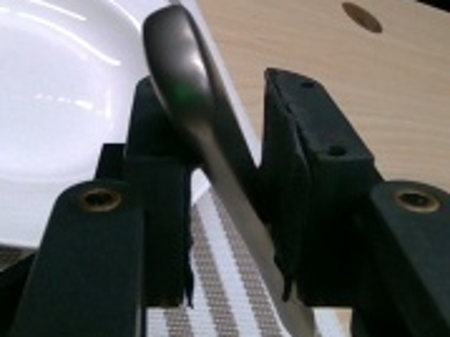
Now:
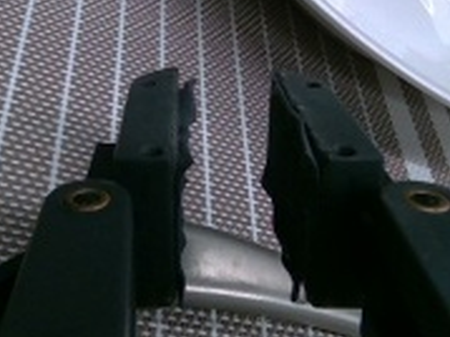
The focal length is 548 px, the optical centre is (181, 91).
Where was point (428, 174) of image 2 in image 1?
hidden
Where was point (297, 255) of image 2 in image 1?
on the gripper
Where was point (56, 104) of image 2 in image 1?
out of view
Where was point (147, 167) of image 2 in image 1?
on the gripper
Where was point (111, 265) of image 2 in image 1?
on the gripper
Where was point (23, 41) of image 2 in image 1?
out of view
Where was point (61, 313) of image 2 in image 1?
on the gripper
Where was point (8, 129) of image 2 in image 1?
out of view
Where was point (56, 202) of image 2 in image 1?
on the gripper
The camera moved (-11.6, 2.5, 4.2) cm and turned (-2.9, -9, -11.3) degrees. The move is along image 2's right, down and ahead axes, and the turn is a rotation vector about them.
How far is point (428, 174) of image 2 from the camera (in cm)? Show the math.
Same point in image 1: hidden, so can't triangulate
Depth by eye ≈ 18.2 cm
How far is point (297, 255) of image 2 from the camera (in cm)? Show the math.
Same point in image 1: it moves with the camera, so can't triangulate
Depth by eye ≈ 8.4 cm
